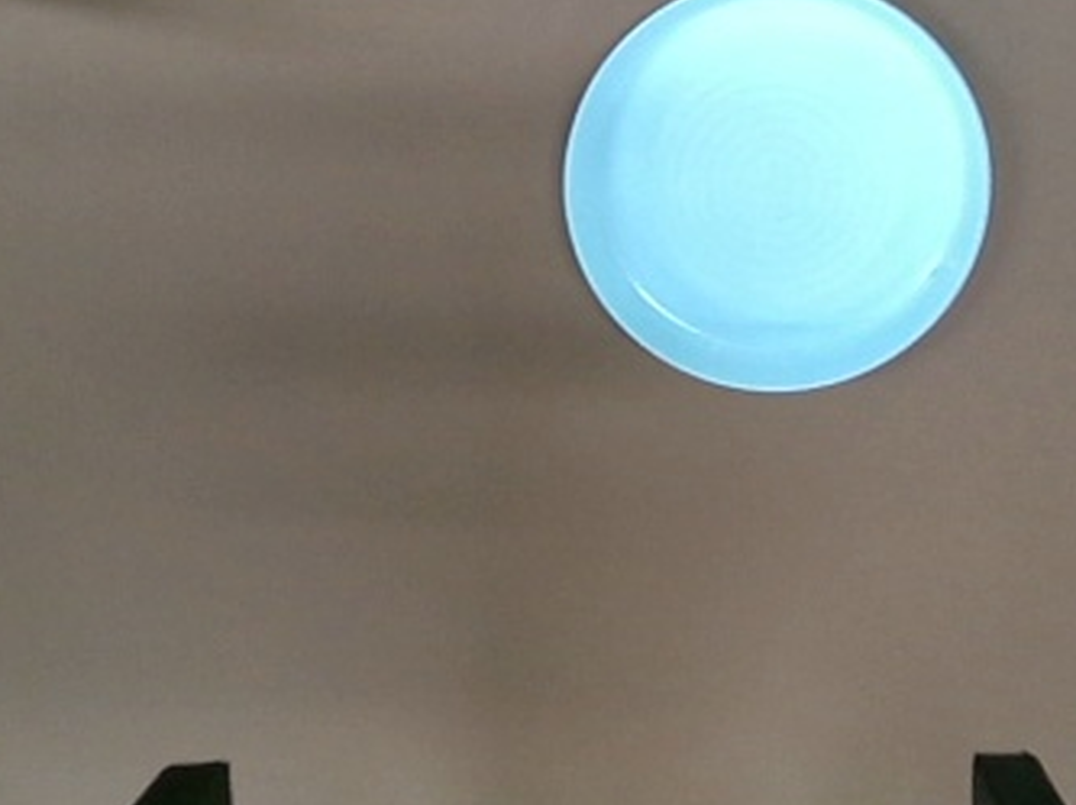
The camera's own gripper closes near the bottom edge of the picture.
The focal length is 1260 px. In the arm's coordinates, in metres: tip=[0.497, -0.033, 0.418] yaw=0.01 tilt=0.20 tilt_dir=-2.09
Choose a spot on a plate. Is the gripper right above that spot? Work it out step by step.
Plate: pixel (777, 160)
Spot straight below the gripper: (747, 192)
Gap right in the image: about 0.013 m
Gap up in the image: about 0.015 m
Image right, in the arm's axes = (cos(yaw), sin(yaw)) = (cos(0.01), sin(0.01)) = (1.000, 0.010)
Image up, in the arm's axes = (-sin(yaw), cos(yaw)) = (-0.010, 1.000)
Move = gap right * image right + gap up * image up = 0.013 * (1.000, 0.010) + 0.015 * (-0.010, 1.000) = (0.013, 0.015) m
Goal = tip + move = (0.497, -0.033) + (0.013, 0.015) = (0.510, -0.018) m
Length of the move = sqrt(0.013^2 + 0.015^2) = 0.01985 m
Lined up (within 0.02 m)? 0.01985 < 0.02, so yes
